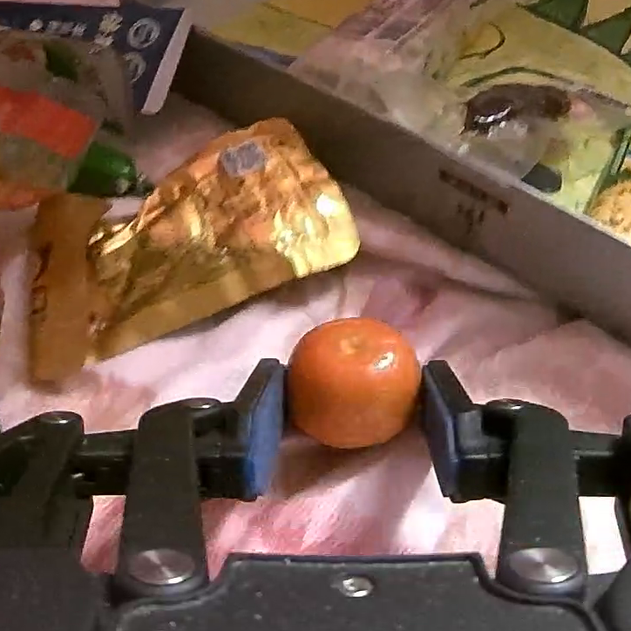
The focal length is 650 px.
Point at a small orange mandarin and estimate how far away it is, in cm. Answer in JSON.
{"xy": [353, 394], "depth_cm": 13.3}
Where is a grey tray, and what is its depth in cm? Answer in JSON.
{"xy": [433, 179], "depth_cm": 19.5}
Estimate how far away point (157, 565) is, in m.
0.056
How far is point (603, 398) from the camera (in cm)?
16.7
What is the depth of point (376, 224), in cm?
20.6
